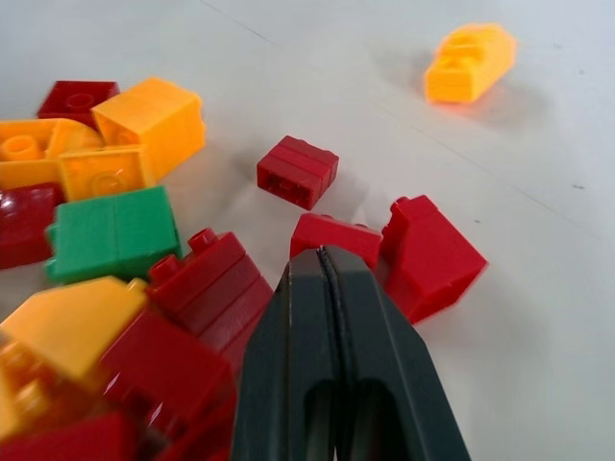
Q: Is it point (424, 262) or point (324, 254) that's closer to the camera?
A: Point (324, 254)
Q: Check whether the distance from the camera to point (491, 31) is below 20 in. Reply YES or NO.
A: YES
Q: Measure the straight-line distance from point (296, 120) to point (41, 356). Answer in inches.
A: About 6.2 in
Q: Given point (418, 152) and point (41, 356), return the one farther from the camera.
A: Point (418, 152)
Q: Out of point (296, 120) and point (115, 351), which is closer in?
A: Point (115, 351)
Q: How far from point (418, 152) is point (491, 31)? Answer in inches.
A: About 3.5 in
